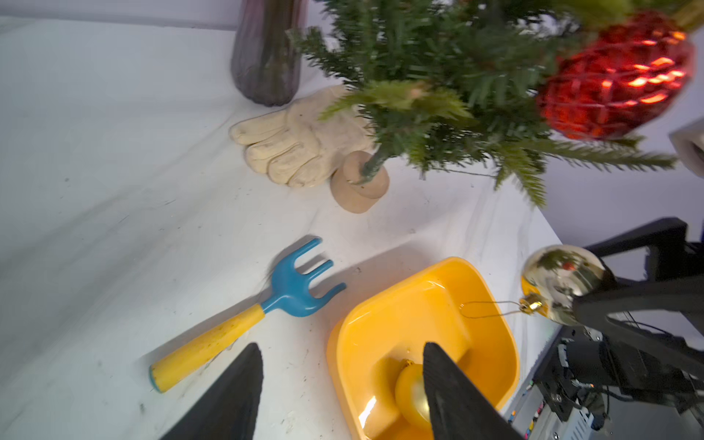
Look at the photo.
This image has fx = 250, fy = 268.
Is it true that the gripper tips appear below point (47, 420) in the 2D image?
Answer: No.
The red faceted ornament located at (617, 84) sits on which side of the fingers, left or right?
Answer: Right.
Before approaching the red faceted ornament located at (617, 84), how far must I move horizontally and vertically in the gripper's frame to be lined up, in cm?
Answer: Right 12.2 cm, up 8.8 cm.
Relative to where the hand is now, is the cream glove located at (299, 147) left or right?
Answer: Left.
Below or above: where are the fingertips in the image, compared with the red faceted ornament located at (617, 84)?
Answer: Below.
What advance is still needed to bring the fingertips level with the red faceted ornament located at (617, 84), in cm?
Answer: 6.2 cm.
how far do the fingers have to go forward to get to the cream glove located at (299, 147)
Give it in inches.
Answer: 12.5 in.
